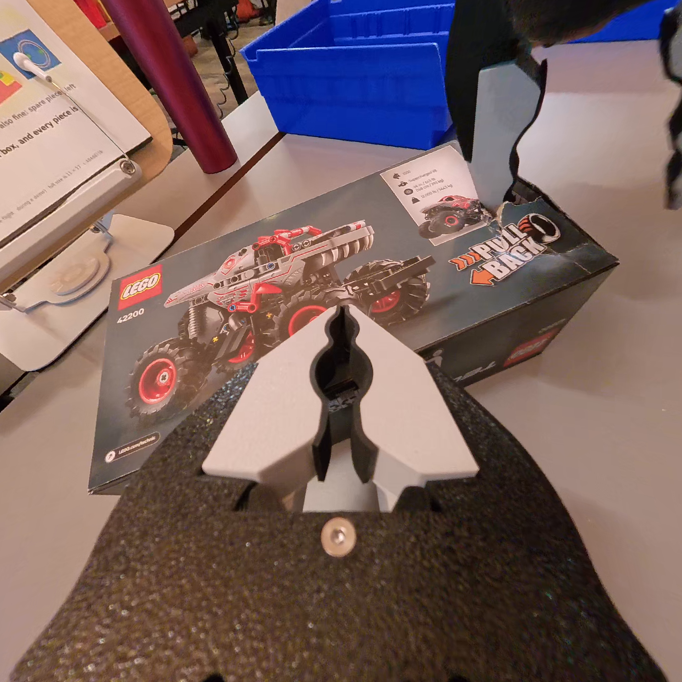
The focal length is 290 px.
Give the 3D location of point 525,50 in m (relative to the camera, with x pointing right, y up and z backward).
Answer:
(0.075, 0.117, -0.116)

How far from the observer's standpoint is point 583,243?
0.141m

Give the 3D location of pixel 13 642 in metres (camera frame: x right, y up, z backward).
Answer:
(-0.207, -0.191, -0.181)

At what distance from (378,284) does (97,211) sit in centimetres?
27.5

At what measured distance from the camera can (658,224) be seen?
0.241m

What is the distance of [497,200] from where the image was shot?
6.45 inches

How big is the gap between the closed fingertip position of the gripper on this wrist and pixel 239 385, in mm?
77

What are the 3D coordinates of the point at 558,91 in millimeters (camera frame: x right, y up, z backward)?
(281, 323, -370)

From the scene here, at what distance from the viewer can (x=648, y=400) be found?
0.179m

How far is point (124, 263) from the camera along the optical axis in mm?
361

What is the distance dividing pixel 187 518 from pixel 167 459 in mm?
16

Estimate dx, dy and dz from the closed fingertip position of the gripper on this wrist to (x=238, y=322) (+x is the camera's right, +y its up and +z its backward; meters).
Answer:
(-0.059, -0.004, -0.010)

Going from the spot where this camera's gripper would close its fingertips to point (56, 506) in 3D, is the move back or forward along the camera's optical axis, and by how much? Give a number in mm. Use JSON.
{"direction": "forward", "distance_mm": 68}

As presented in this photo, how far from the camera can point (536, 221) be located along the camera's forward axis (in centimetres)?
15.5

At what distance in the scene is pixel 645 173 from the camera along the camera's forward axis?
0.892 ft

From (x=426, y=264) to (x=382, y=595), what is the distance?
0.479ft

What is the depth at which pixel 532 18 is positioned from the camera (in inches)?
2.37

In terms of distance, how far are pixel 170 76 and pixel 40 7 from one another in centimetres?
13.3

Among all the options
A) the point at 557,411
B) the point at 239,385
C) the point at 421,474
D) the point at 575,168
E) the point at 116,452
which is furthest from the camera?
the point at 575,168

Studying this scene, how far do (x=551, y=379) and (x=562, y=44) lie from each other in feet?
1.862

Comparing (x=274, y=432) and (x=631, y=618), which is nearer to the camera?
(x=274, y=432)

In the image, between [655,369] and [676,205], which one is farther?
[655,369]

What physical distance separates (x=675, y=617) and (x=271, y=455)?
0.211 meters

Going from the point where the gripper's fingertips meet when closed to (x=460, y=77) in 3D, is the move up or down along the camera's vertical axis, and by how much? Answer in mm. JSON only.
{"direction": "up", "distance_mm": 99}

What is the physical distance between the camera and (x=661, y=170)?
271 mm

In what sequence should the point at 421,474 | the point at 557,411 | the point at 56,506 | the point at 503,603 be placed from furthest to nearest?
the point at 56,506 > the point at 557,411 > the point at 421,474 > the point at 503,603

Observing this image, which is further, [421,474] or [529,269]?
[529,269]
